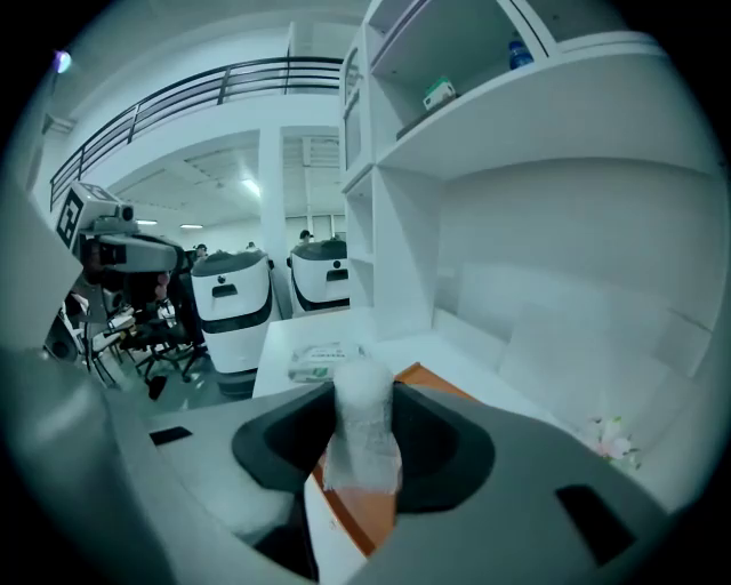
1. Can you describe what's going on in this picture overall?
A gripper is holding a whitish, translucent item above a white desk with shelving, where a soft packet and something orange-brown are lying. Behind it is a large indoor space with white and black machines, office chairs and a few people. An upper level with a dark railing curves overhead.
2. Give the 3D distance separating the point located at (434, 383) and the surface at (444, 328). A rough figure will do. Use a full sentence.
As the crow flies, the point located at (434, 383) to the surface at (444, 328) is 12 in.
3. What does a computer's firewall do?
Filters network traffic to block unwanted connections
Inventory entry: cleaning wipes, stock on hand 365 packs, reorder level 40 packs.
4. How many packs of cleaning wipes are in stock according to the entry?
The entry lists 365 packs of cleaning wipes in stock.
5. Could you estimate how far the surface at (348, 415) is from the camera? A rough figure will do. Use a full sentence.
By my estimate, the surface at (348, 415) is 3 in from the camera.
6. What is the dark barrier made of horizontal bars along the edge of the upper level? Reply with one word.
Railing
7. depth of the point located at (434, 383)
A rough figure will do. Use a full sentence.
In this image, the depth of the point located at (434, 383) is roughly 11 in.
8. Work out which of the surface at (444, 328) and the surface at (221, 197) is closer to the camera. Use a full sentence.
In the depth comparison of the surface at (444, 328) and the surface at (221, 197), the closer one is the surface at (444, 328).
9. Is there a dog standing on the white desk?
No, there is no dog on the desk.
